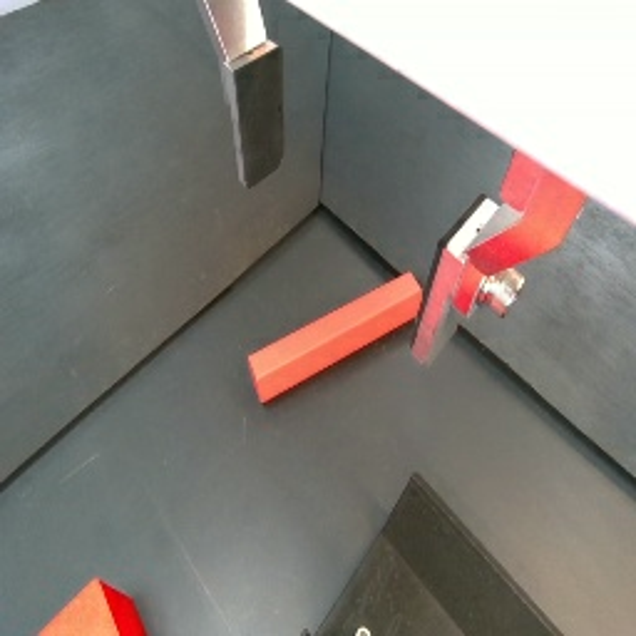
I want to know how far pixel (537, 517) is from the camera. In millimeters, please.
Pixel (537, 517) sits about 273 mm away.

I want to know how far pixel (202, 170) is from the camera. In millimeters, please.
The depth is 343 mm.

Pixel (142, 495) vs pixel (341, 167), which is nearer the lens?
The nearer one is pixel (142, 495).

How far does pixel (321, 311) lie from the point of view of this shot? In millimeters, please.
Estimated at 356 mm.

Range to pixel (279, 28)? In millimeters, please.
Pixel (279, 28) sits about 374 mm away.

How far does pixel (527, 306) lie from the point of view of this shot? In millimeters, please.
About 311 mm.

